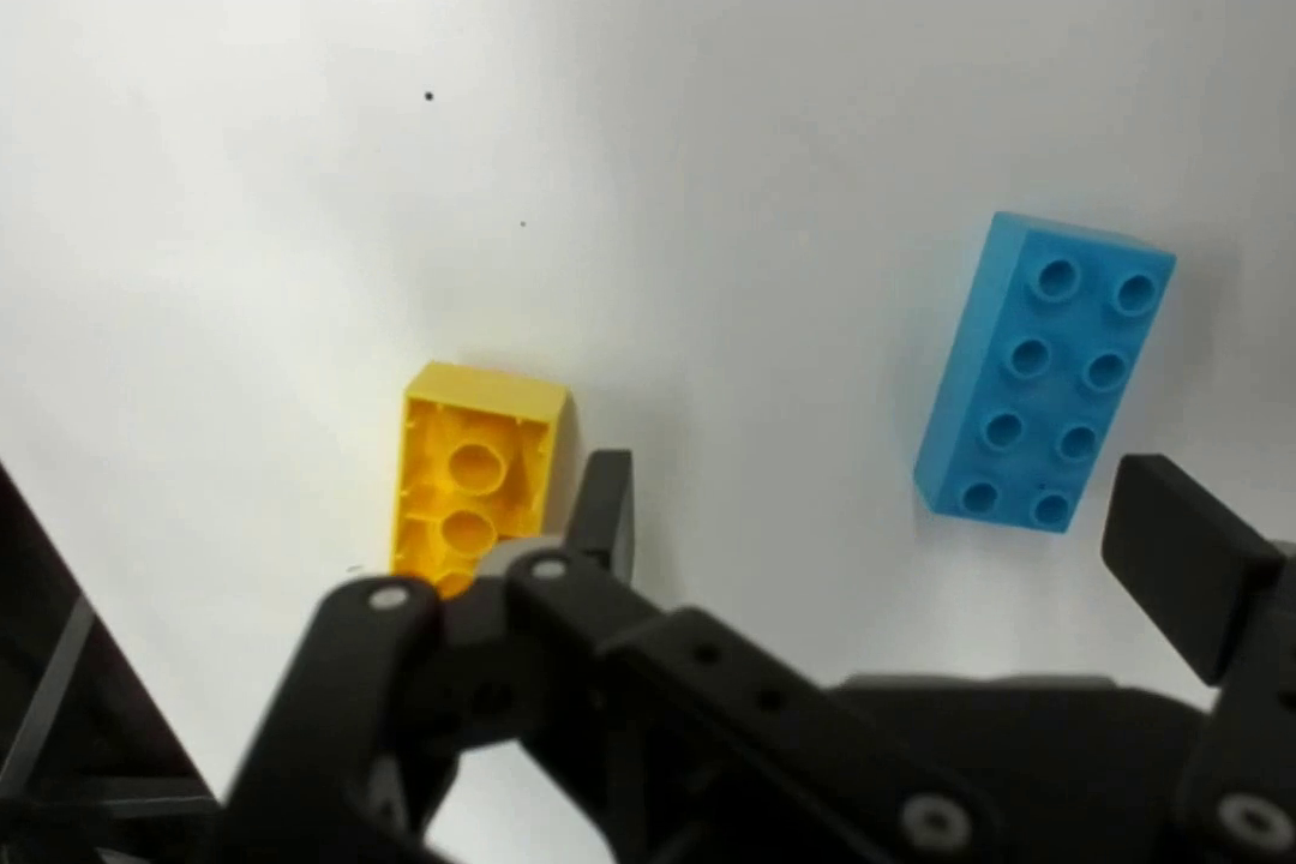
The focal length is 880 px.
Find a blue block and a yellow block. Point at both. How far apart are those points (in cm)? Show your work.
Blue block: pixel (1047, 384), depth ≈ 17.7 cm
Yellow block: pixel (480, 469), depth ≈ 19.0 cm
Offset across the image ≈ 11.8 cm
Depth offset = 19.0 - 17.7 = 1.3 cm
Distance = √(offset across the image² + depth offset²) = √(11.8² + 1.3²) = 11.9 cm
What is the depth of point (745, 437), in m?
0.208
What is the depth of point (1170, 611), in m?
0.140
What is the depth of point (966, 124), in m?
0.179
